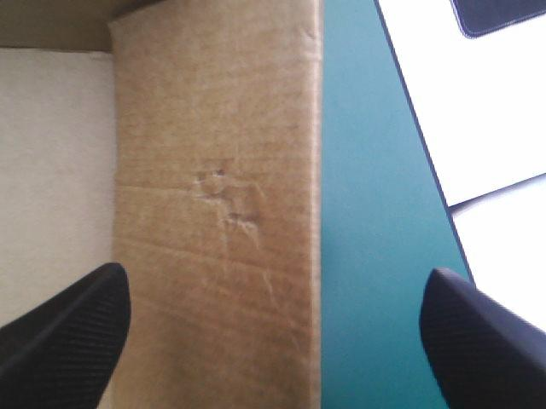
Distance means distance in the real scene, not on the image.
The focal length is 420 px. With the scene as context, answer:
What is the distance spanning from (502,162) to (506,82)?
1.89 inches

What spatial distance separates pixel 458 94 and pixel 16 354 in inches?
9.89

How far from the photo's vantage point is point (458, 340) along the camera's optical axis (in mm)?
101

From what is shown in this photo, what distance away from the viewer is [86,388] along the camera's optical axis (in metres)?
0.10

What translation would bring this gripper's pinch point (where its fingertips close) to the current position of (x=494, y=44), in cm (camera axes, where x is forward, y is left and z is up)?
(13.1, -13.1, 11.6)

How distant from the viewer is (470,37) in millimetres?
254

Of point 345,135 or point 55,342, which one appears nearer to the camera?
point 55,342

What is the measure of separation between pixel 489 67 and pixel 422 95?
0.142ft

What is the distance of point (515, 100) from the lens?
25.3 centimetres

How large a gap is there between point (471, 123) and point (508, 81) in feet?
0.11

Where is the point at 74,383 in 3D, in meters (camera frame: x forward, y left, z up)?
(0.092, 0.043, -0.043)

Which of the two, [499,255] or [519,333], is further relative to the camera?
[499,255]

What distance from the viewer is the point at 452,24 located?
253 millimetres

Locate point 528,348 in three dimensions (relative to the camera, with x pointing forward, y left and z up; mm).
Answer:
(80, -48, -31)

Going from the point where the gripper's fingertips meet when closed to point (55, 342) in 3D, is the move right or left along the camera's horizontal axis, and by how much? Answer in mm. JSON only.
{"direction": "left", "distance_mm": 44}

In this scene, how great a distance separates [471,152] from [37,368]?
24.3 cm

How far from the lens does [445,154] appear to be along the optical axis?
0.822 ft

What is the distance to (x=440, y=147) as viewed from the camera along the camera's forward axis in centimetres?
25.0

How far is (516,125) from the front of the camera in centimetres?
25.3

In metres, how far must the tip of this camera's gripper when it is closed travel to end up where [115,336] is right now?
0.04

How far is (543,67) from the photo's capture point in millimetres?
254

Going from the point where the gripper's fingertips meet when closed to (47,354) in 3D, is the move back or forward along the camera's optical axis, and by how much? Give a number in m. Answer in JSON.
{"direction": "back", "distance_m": 0.042}

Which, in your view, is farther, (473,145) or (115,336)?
(473,145)

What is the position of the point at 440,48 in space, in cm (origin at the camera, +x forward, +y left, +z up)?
(25.2, -10.0, 8.1)

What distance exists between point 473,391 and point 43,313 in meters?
0.10
